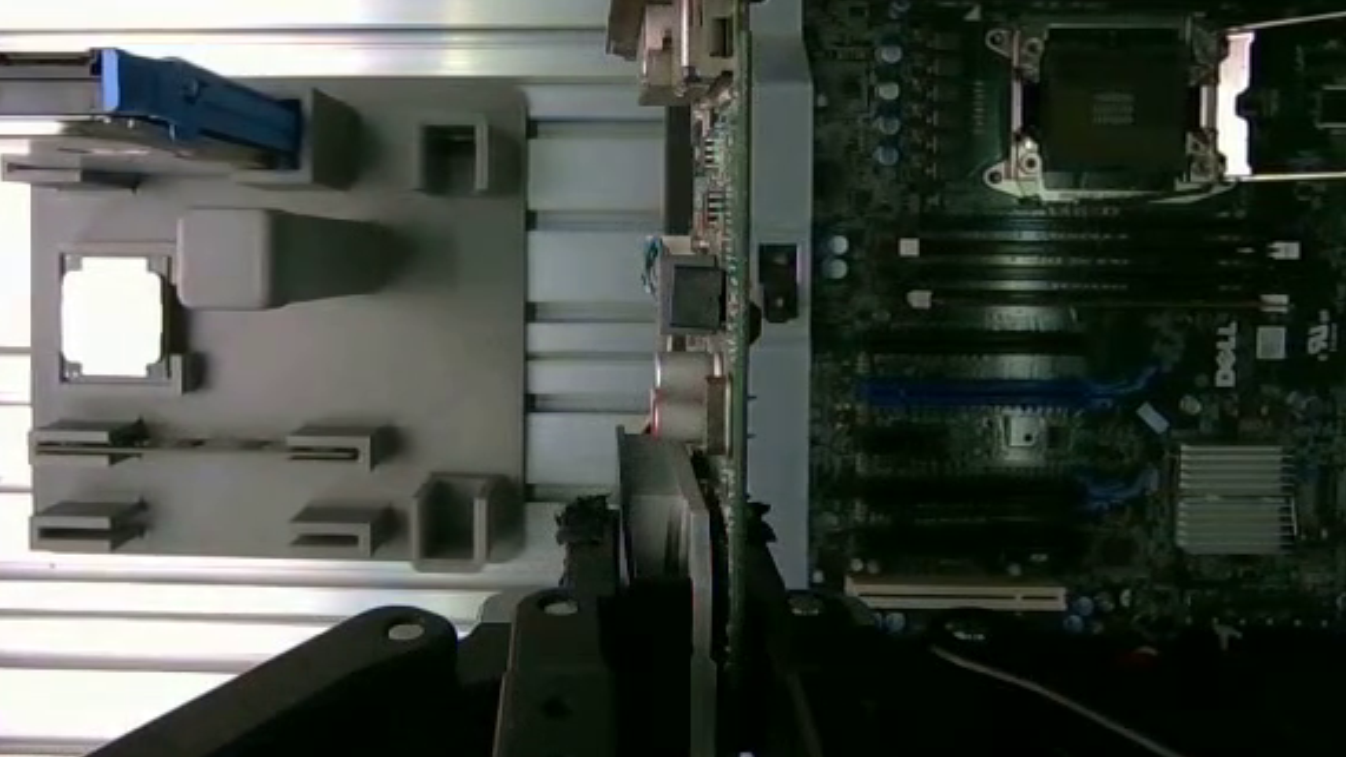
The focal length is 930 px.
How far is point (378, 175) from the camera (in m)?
0.403
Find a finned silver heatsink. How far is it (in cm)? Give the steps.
Location: (1236, 510)
Edge pixels: (1179, 499), (1290, 499)
Size in pixels = 1290 − 1179 = 111 px
Physical size ≈ 4.4 cm
Depth = focal length × physical size ÷ size in pixels = 930 × 4.4 ÷ 111 = 36.9 cm
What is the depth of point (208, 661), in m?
0.417
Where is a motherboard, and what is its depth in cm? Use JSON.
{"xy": [1094, 90], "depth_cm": 37.4}
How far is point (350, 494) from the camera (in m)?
0.404
